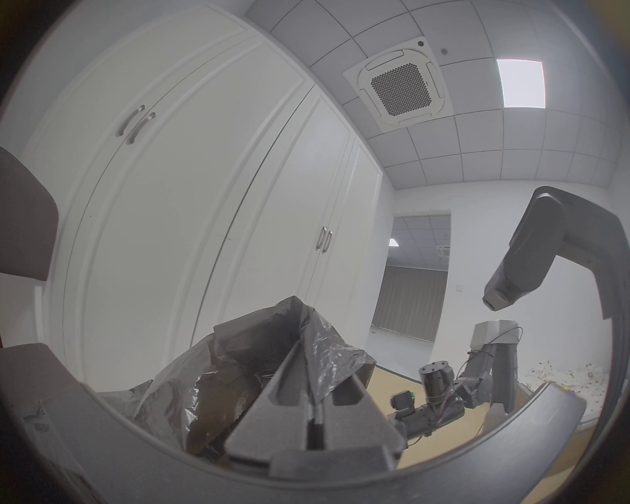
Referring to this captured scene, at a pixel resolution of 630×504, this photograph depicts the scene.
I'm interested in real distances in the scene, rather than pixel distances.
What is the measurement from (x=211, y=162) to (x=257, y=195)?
7.09 inches

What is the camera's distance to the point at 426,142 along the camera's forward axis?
1.65 m

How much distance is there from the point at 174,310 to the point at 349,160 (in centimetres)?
103.4

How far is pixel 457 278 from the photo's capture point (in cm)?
175.5

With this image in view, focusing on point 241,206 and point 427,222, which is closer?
point 241,206

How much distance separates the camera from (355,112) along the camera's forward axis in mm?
1659

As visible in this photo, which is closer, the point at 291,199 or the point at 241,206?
the point at 241,206

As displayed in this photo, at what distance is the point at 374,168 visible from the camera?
107.9 cm

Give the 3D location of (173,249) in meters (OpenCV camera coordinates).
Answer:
(-0.376, -0.008, 0.371)

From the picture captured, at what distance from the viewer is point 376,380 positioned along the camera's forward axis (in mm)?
1601

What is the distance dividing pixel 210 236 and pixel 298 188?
379 mm

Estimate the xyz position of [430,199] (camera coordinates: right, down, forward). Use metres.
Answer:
(1.823, -0.840, 2.289)

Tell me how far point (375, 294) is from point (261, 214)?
2280mm

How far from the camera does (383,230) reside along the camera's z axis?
2.47m

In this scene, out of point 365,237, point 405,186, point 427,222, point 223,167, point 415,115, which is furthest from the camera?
point 427,222

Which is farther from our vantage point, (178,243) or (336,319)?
(336,319)

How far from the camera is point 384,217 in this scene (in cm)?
248.9

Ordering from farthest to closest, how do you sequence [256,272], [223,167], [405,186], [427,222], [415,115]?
[427,222], [405,186], [415,115], [256,272], [223,167]

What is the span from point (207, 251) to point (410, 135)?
2.40 meters

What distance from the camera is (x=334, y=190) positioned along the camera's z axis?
80.4 cm

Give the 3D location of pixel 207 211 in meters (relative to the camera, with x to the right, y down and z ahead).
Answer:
(-0.306, -0.116, 0.431)

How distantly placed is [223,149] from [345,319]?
3.175 feet

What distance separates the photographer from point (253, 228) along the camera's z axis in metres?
0.54
